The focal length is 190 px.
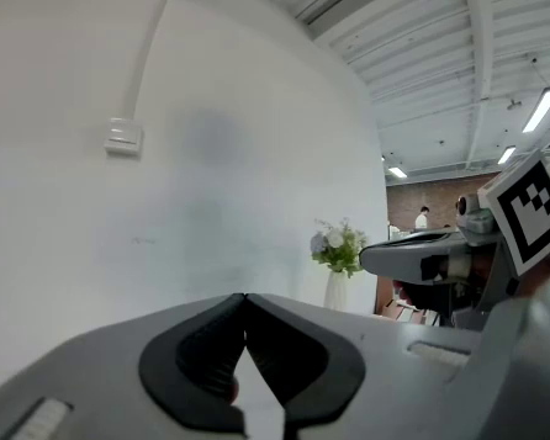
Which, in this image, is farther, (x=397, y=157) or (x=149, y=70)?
(x=397, y=157)

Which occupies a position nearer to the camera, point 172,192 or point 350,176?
point 172,192

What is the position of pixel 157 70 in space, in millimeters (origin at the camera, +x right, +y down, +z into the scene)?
(-350, -466, 398)

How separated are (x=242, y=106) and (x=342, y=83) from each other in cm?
116.5

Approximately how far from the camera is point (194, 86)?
0.486m

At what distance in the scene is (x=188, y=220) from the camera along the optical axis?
0.489 m

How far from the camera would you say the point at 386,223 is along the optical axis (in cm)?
166.4

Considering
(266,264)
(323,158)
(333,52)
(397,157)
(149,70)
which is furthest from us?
(397,157)

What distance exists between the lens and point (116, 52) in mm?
303

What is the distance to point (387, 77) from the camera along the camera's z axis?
162.3 centimetres

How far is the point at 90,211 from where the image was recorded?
31.5 centimetres

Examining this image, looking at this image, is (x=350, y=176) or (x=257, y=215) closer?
(x=257, y=215)

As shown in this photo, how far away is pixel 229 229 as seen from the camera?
1.908ft

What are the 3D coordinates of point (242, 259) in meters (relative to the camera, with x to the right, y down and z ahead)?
(-0.107, 0.134, 0.611)

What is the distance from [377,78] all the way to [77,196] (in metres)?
2.632

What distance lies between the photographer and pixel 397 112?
2311 millimetres

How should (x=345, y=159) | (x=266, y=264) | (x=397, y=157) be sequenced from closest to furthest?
(x=266, y=264), (x=345, y=159), (x=397, y=157)

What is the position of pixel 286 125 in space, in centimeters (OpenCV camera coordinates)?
(6.2, -42.4, 77.7)

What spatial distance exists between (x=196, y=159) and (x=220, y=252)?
0.295 meters

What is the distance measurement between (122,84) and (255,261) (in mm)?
712

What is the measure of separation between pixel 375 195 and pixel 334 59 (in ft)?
3.952

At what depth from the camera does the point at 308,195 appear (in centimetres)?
85.7

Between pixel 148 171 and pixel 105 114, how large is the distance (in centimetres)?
20.6
